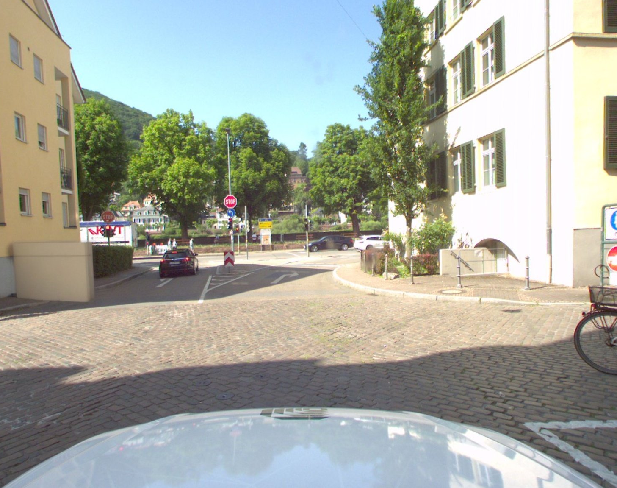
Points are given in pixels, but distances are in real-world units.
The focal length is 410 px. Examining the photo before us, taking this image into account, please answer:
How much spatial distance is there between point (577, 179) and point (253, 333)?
9438 millimetres

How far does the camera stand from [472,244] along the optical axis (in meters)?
15.7

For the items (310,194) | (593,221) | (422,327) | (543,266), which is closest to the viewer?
(422,327)

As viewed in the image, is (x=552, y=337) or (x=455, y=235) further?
(x=455, y=235)

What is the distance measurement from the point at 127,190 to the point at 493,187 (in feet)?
130

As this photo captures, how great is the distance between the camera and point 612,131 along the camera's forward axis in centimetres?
1111

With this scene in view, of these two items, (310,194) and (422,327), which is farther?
(310,194)

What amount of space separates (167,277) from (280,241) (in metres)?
26.2

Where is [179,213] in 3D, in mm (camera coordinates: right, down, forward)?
(-15851, -3607, 49240)

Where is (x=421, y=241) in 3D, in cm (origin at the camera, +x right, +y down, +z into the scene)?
(435, -8, 1632)

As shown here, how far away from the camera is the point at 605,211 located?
10083 mm

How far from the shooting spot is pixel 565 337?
622 cm

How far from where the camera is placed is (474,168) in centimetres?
1535

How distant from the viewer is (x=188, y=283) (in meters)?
16.7

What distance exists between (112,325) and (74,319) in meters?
1.65

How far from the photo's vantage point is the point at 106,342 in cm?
649

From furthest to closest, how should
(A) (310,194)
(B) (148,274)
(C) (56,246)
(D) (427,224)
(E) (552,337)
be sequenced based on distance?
(A) (310,194), (B) (148,274), (C) (56,246), (D) (427,224), (E) (552,337)

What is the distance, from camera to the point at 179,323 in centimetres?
818

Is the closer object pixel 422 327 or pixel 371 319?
pixel 422 327

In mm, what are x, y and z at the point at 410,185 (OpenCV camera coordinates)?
(4003, -2306, 16601)

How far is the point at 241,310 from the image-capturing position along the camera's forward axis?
369 inches

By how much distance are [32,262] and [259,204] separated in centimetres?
3328

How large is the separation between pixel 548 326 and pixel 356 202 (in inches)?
1725
